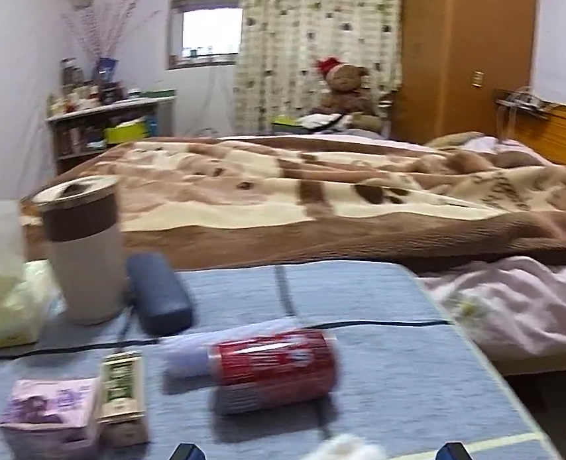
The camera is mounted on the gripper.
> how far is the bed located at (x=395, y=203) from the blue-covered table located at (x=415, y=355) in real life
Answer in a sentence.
That's roughly 646 mm.
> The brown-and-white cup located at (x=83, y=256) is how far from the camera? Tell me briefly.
Estimated at 350 mm.
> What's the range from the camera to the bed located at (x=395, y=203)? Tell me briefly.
Around 925 mm.
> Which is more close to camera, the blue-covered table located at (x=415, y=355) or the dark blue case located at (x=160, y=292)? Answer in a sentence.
The blue-covered table is closest.
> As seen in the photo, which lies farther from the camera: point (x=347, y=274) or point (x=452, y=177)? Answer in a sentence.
It would be point (x=452, y=177).
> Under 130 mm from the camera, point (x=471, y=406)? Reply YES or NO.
NO
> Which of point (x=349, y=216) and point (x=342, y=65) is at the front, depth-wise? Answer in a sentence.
Point (x=349, y=216) is the nearer one.
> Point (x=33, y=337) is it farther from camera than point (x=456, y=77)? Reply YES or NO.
NO
